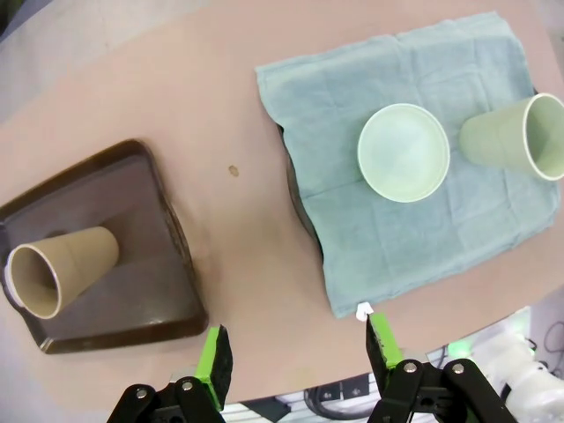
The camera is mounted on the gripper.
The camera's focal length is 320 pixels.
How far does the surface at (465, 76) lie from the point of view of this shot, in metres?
0.355 m
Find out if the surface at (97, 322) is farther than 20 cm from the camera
yes
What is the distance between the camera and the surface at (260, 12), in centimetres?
37.3 cm
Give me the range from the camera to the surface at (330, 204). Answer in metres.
0.407 m
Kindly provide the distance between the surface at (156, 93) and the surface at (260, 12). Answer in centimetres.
17.9 cm
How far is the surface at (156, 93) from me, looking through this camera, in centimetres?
38.3 cm
